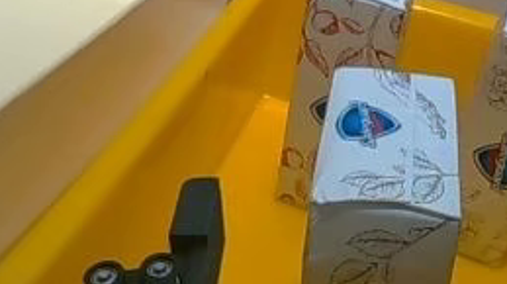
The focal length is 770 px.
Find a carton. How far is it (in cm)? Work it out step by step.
Position in the image: (382, 216)
Opposite edges: (309, 214), (458, 227)
Size in pixels = √((458 - 309)² + (227 - 214)²) = 150 px
Actual size ≈ 3.3 cm
Distance = focal length · actual size / size in pixels = 770 · 3.3 / 150 = 16.9 cm
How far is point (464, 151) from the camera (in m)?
0.28
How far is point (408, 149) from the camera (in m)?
0.18
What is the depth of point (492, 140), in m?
0.28
